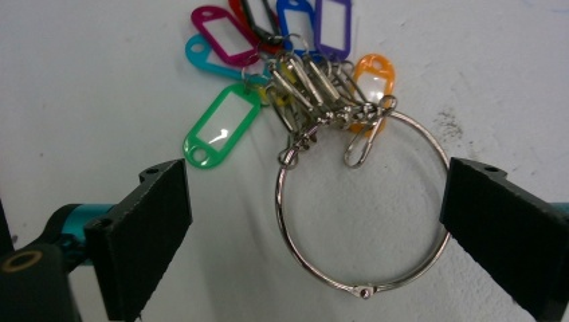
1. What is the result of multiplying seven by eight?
Seven multiplied by eight is fifty-six.
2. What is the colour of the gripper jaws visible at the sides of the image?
The gripper jaws are black.
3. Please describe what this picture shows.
The picture shows a large metal ring with metal clips and several colourful plastic tags lying on a pale surface between the two jaws of a gripper.
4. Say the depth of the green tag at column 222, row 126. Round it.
15 cm.
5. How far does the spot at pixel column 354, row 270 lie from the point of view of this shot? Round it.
14 cm.
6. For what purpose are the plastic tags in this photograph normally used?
Labelling keys
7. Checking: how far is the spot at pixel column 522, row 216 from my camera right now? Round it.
7 cm.
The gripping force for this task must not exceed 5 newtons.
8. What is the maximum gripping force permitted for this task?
The maximum permitted gripping force is 5 newtons.
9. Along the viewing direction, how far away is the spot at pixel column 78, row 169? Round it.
14 cm.
